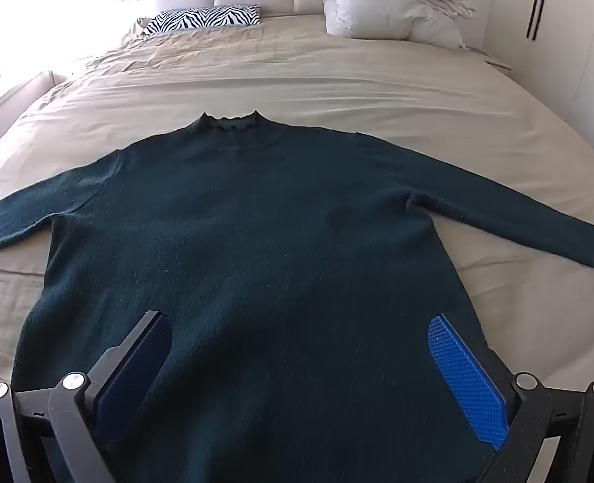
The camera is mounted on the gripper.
Is it the bed at pixel (309, 71) or the dark green sweater at pixel (258, 264) that's closer to the camera? -> dark green sweater
What's the spatial distance between the dark green sweater at pixel (258, 264) and the bed at pixel (309, 71)? In centimeters, please. Just the number. -> 62.2
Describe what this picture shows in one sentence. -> A dark long-sleeved sweater is spread out on a bed with beige bedding, with two blue-padded gripper fingers in the foreground and pillows at the far end.
Is the spot at pixel (492, 72) in excess of 40 cm from the lens? Return a boolean. -> true
How far off is the spot at pixel (493, 122) from whoever took this picture? In centimeters, please. Just the number. -> 59.3
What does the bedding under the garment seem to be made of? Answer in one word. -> Fabric
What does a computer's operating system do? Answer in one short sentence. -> It manages the computer's hardware and lets other programs run.
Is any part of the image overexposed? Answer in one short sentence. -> Yes, the upper left corner is washed out by bright light.
